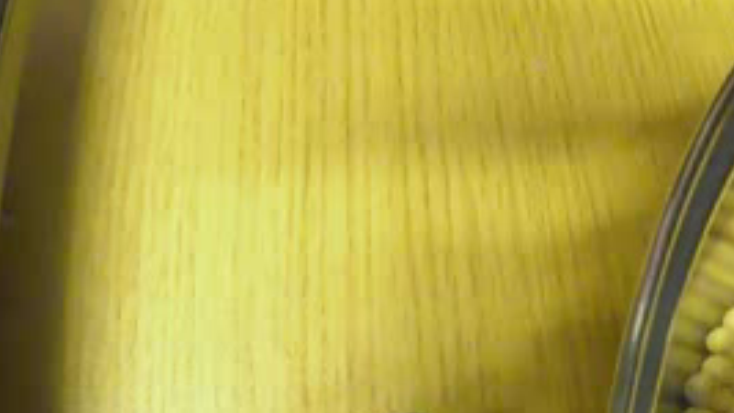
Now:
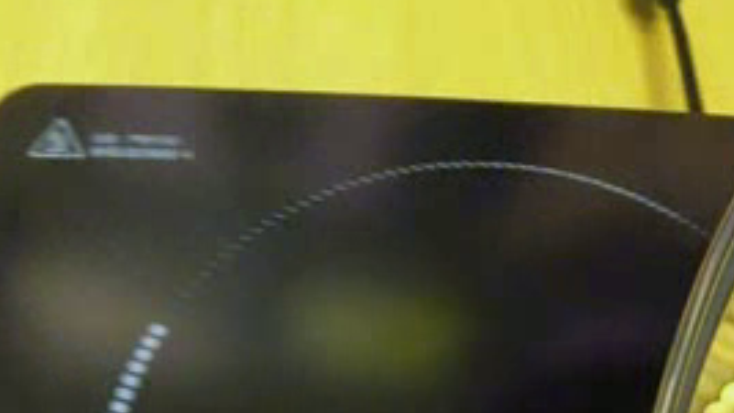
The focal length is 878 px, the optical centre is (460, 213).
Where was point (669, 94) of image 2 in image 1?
out of view
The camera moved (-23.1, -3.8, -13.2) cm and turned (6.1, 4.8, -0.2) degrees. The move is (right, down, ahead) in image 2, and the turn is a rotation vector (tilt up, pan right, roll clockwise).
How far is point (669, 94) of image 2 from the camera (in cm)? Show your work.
In image 1: out of view, so can't triangulate
Estimated depth ≈ 32.8 cm
